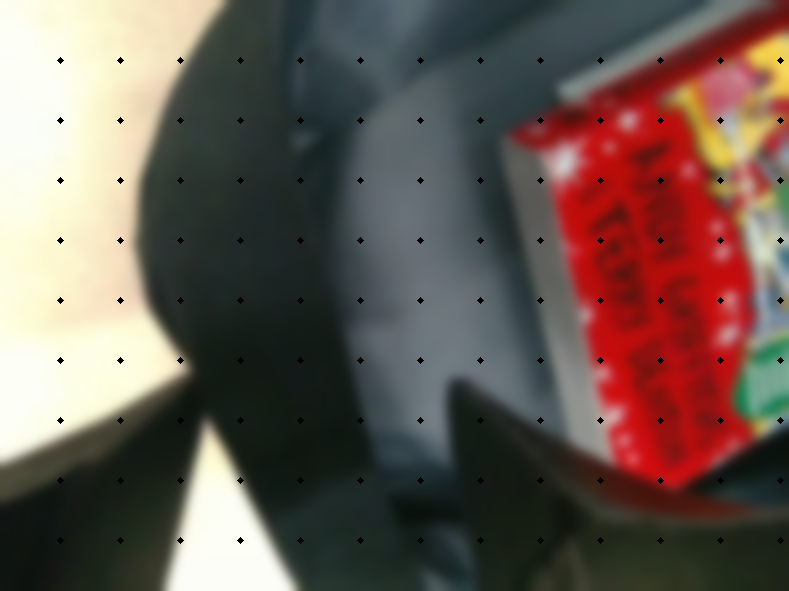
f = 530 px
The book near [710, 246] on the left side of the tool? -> Nope.
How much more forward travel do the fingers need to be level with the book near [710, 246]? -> 0.033 metres.
